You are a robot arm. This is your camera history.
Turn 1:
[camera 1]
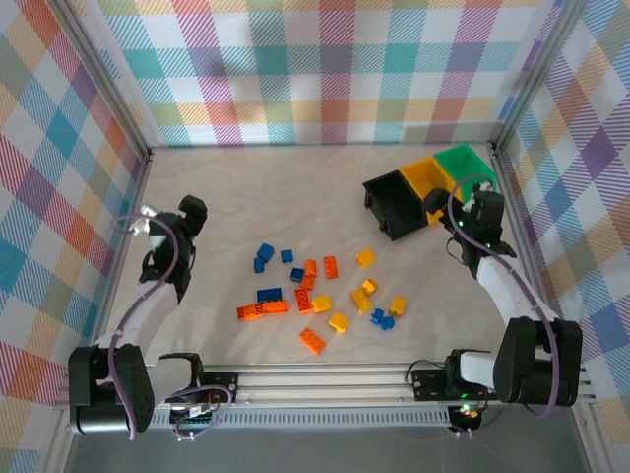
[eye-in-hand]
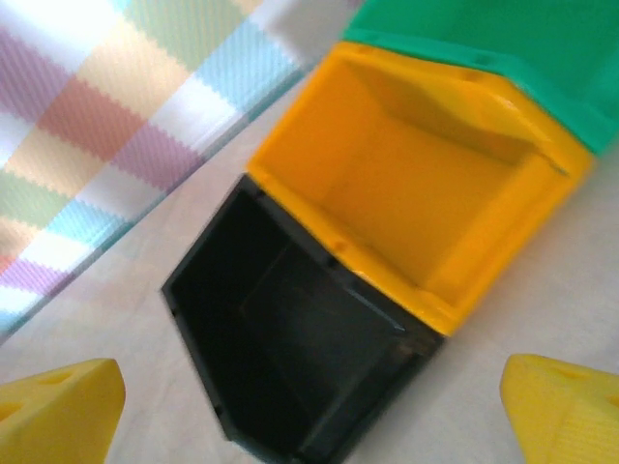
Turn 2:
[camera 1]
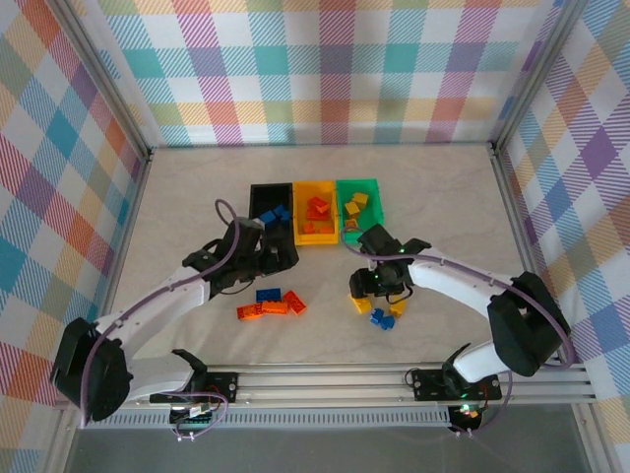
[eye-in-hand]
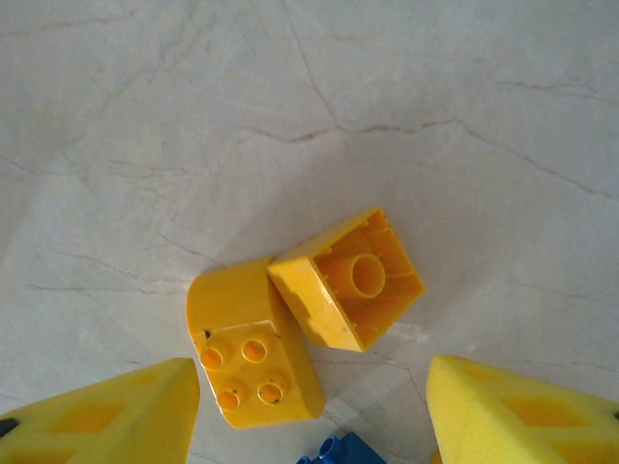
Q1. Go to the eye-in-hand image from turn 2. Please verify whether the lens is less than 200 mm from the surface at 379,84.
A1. Yes.

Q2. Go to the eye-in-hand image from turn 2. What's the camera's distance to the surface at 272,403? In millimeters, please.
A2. Roughly 125 mm.

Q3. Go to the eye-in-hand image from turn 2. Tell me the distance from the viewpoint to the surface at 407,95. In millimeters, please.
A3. The depth is 116 mm.

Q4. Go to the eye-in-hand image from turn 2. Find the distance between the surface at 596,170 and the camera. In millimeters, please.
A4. 110 mm from the camera.

